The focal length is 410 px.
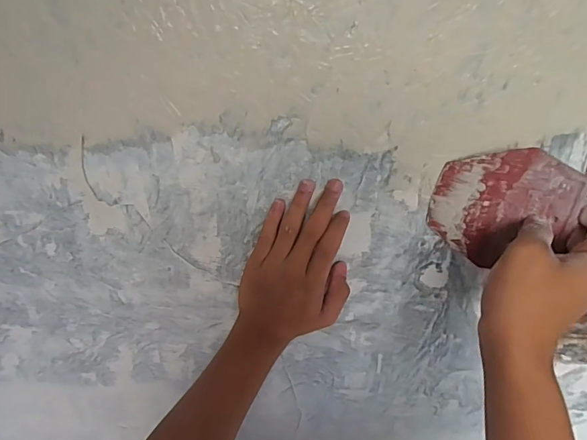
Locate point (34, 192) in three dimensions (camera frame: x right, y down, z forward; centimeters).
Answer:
(-25.5, -2.7, 38.3)

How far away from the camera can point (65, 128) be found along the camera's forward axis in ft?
1.179

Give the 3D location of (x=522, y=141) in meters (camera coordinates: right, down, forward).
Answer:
(0.185, -0.062, 0.360)

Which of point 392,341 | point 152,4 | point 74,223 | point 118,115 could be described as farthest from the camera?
point 392,341

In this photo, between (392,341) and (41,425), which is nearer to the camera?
(392,341)

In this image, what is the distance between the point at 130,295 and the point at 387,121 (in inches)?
12.28

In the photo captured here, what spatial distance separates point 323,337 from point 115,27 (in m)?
0.352

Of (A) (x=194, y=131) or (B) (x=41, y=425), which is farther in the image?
(B) (x=41, y=425)

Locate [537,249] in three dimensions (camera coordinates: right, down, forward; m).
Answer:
(0.162, 0.021, 0.291)

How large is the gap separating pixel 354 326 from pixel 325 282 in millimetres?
76

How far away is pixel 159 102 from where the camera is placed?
35.1 centimetres

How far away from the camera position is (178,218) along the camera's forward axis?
39.3 centimetres

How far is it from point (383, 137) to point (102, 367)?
41.4 centimetres

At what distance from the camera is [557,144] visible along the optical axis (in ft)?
1.179

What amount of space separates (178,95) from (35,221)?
0.661 ft

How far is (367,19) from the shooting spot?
12.81 inches

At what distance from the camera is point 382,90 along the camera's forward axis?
1.135 feet

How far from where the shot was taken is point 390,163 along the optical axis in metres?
0.368

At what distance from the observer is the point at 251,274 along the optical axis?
15.48 inches

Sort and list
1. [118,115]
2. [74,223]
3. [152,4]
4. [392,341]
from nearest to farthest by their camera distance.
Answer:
[152,4]
[118,115]
[74,223]
[392,341]

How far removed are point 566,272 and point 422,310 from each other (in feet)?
0.513

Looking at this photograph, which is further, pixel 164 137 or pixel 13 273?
pixel 13 273

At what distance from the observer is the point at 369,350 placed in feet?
1.461
